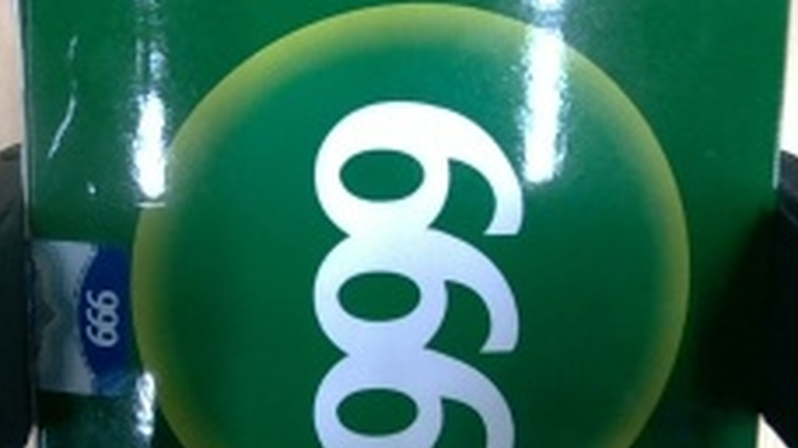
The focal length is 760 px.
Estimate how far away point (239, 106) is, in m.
0.07
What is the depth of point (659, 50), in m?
0.07
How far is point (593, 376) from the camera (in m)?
0.08
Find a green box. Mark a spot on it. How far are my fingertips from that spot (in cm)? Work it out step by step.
Where the fingertips would meet: at (380, 176), depth ≈ 11.2 cm
Green box: at (407, 54), depth ≈ 7.4 cm
Ahead = object depth - fingertip depth = 7.4 - 11.2 = -3.8 cm
Right of the fingertips ≈ 0.0 cm
Down from the fingertips ≈ -1.4 cm
Distance = sqrt(ahead^2 + right^2 + down^2) = sqrt((-3.8)^2 + 0.0^2 + (-1.4)^2) = 4.0 cm
